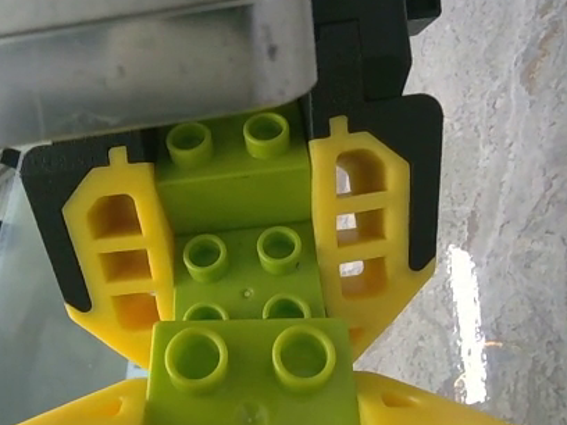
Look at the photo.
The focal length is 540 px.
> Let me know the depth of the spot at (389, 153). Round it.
Around 11 centimetres.
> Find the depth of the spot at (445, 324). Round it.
That's 24 centimetres.
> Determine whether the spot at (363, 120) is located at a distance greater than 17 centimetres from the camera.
No.
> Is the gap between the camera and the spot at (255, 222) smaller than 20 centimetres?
Yes.
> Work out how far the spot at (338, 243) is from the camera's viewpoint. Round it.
Roughly 12 centimetres from the viewpoint.
